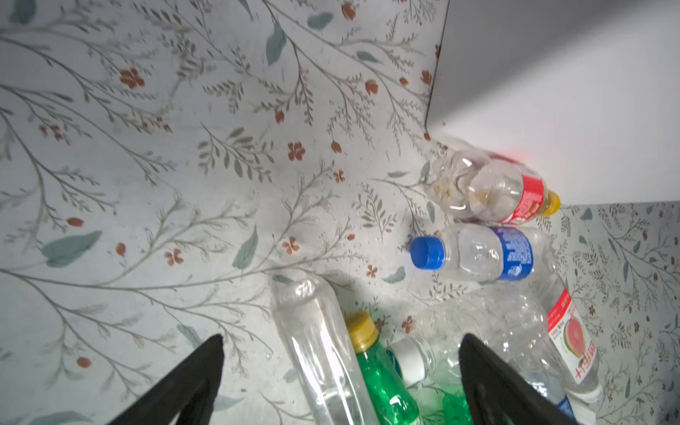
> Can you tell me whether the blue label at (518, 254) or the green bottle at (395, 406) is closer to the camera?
The green bottle.
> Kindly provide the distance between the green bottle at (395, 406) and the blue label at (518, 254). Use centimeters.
17.2 cm.
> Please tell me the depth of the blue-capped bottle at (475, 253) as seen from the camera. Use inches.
8.7 in.
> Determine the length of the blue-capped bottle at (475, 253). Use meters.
0.155 m.
